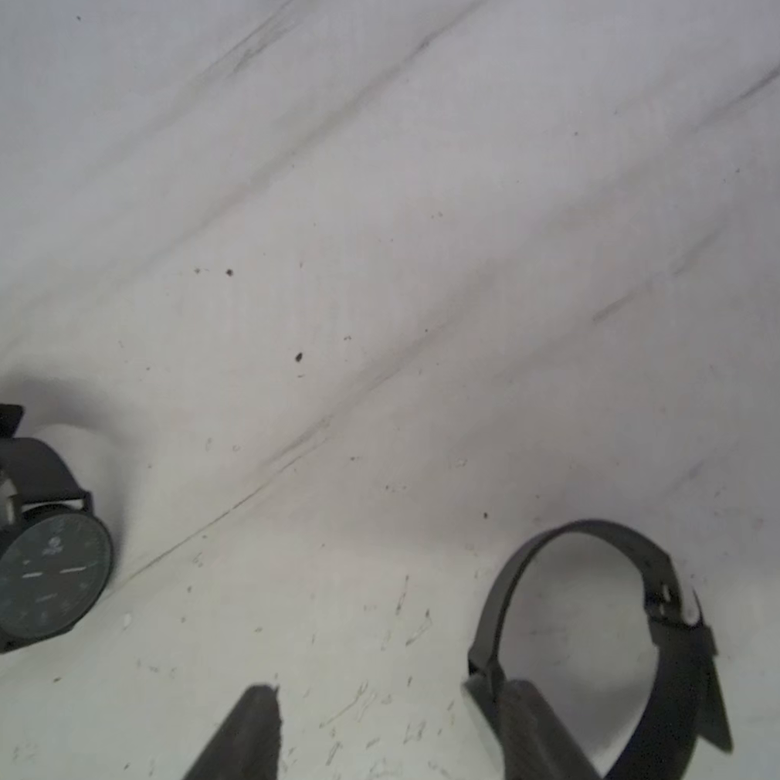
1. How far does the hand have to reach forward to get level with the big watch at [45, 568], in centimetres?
6.4
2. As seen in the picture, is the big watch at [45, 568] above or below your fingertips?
above
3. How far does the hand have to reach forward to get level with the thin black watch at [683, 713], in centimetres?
2.7
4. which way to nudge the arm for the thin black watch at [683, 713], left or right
right
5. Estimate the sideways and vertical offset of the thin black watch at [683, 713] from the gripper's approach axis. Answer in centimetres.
right by 7.7, then down by 3.7
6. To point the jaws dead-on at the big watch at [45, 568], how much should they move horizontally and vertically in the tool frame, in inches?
left by 4.3, then down by 1.1
